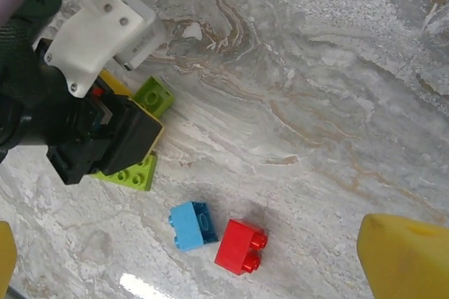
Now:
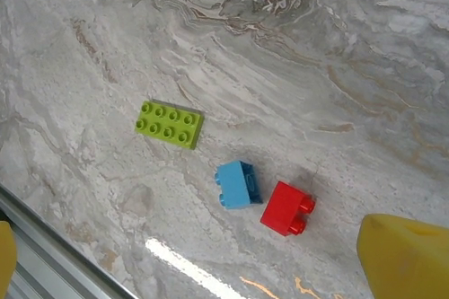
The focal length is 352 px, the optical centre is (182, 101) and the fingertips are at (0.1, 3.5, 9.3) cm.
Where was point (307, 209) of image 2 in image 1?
[259, 245]
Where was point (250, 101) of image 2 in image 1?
[201, 139]
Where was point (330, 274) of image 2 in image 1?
out of view
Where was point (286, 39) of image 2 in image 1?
[231, 76]
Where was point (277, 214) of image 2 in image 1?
[230, 253]
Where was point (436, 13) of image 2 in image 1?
[362, 47]
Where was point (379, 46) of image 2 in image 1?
[315, 79]
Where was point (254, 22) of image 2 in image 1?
[200, 61]
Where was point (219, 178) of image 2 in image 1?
[173, 220]
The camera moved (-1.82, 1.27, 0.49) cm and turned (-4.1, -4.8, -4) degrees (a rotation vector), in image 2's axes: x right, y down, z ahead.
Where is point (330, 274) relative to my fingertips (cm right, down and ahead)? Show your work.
In image 1: out of view, so can't triangulate
Depth by eye ≈ 23.9 cm
Right of the camera ≈ 10.1 cm
Down from the camera ≈ 11.9 cm
Offset = (right, down, depth) − fingertips = (10.1, 11.9, 23.9) − (0.1, 3.5, 9.3) = (10.0, 8.4, 14.6) cm
Between the fingers? no
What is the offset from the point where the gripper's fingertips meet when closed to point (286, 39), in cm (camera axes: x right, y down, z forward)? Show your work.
In image 1: (231, 76)
Lens distortion: small, but there's too little parallax to triangulate reliably
Depth by eye ≈ 29.7 cm
Right of the camera = (x − centre x) × depth / focal length = (286 − 182) × 29.7 / 352 = 8.8 cm
Down from the camera = (y − centre y) × depth / focal length = (39 − 101) × 29.7 / 352 = -5.2 cm
Offset = (right, down, depth) − fingertips = (8.8, -5.2, 29.7) − (0.1, 3.5, 9.3) = (8.7, -8.7, 20.4) cm
Between the fingers? no
